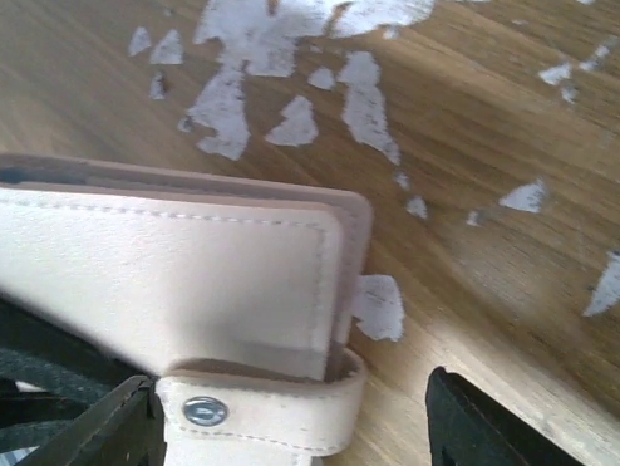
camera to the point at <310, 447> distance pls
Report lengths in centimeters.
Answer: 10.7 cm
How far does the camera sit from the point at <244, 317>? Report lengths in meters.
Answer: 0.097 m
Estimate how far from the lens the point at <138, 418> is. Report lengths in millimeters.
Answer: 85 mm
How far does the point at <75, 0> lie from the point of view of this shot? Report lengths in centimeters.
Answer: 20.0 cm
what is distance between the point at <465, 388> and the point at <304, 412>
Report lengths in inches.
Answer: 1.4 in
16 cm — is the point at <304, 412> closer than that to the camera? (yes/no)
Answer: yes
